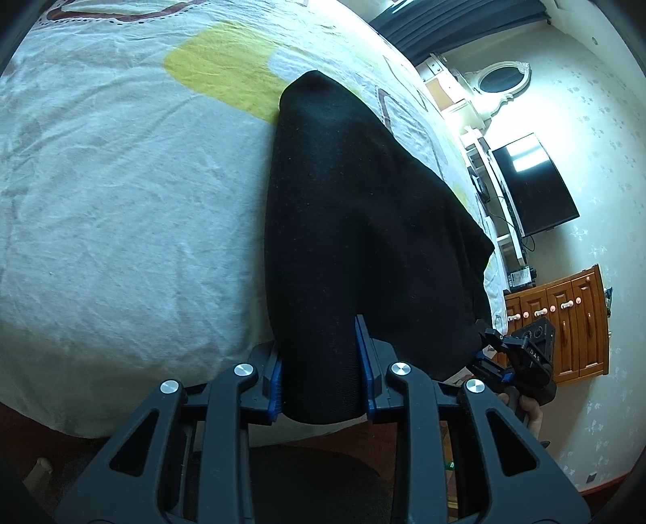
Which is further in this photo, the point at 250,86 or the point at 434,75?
the point at 434,75

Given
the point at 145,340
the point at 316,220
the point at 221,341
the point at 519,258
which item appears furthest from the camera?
the point at 519,258

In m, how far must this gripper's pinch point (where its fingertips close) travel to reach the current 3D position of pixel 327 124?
0.127

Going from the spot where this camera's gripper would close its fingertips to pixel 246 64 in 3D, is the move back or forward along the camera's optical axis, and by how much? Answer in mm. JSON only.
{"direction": "forward", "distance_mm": 29}

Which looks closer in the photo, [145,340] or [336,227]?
[145,340]

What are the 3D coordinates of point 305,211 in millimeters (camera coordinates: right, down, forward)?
(-8, -23, 116)

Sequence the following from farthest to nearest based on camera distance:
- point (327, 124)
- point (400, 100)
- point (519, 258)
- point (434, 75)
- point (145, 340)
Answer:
point (434, 75) > point (519, 258) > point (400, 100) > point (327, 124) > point (145, 340)

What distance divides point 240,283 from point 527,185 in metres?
2.063

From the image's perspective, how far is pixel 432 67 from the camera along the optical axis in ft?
6.434

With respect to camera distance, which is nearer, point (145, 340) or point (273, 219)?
point (145, 340)

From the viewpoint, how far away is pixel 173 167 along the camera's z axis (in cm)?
9.8

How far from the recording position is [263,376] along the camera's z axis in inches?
3.00

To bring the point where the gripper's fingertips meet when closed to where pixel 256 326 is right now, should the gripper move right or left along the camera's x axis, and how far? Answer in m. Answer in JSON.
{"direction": "left", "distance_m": 0.030}

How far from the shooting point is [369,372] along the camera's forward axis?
0.079m

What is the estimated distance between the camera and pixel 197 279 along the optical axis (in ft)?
0.313

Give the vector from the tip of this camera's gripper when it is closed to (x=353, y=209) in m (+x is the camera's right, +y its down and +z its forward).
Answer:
(0.018, -0.063, 0.006)

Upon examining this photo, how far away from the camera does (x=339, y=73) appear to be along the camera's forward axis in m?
0.290

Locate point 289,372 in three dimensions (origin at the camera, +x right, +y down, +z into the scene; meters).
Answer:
(-0.013, 0.043, 0.089)

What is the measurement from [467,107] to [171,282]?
2538 millimetres

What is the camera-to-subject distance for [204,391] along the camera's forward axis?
2.62 inches

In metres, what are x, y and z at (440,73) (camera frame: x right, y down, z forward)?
(1.257, -1.989, 1.863)

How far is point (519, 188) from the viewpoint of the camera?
4.504 feet

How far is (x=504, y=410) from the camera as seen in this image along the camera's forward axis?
0.161 feet

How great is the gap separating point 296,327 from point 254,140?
0.381 feet

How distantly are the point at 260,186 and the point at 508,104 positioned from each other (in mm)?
2933

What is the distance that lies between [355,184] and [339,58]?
355 mm

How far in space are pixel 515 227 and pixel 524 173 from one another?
0.515 meters
